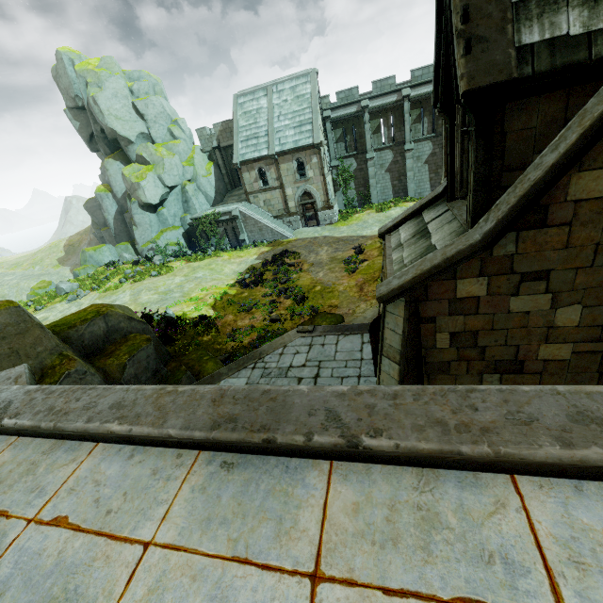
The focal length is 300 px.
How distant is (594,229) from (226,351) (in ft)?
45.0

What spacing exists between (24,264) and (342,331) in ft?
244

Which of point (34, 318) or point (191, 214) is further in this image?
point (191, 214)

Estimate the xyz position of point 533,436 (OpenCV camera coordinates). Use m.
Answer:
(1.61, 0.94, 2.10)

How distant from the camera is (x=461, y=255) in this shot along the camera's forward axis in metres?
5.52

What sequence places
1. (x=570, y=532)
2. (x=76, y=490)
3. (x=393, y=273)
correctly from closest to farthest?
(x=570, y=532), (x=76, y=490), (x=393, y=273)

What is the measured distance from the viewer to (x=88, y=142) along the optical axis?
121 ft

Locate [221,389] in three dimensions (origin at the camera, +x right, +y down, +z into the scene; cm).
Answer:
(-86, 95, 325)

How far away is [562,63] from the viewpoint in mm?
4500

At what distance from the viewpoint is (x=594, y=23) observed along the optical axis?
4371mm

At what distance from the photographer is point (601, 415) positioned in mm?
2121

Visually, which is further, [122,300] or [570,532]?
[122,300]

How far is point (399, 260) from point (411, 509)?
6261 mm

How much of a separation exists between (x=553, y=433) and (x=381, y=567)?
146 centimetres

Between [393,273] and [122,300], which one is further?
[122,300]

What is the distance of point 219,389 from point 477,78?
19.5 ft

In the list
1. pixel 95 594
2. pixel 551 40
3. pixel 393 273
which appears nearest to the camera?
pixel 95 594

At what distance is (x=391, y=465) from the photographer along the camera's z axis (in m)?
2.37

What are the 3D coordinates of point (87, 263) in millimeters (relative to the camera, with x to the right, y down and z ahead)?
(-21639, -3852, 30438)

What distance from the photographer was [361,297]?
16531 mm

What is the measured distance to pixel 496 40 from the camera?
183 inches

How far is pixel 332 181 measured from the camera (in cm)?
3241

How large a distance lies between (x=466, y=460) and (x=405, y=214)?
846cm
